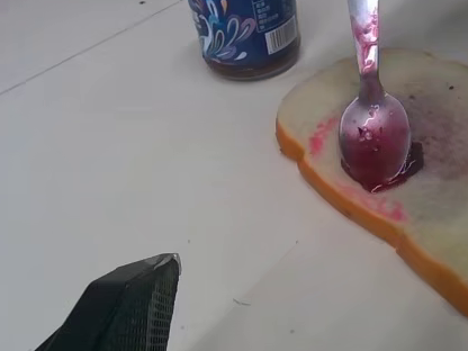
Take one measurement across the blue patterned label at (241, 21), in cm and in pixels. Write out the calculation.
True size ≈ 5.4 cm
Endpoints: (197, 30), (295, 11)
Size in the image = sqrt((295 - 197)^2 + (30 - 11)^2) = 100 px
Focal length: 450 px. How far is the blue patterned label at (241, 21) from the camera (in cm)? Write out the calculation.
Depth = focal length * true size / size in the image = 450 * 5.4 / 100 = 24.3 cm
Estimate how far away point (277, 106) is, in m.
0.242
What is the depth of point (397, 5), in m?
0.294
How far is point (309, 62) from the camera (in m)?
0.264
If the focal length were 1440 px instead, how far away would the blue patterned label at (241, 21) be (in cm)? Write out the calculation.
Depth = focal length * true size / size in the image = 1440 * 5.4 / 100 = 77.8 cm
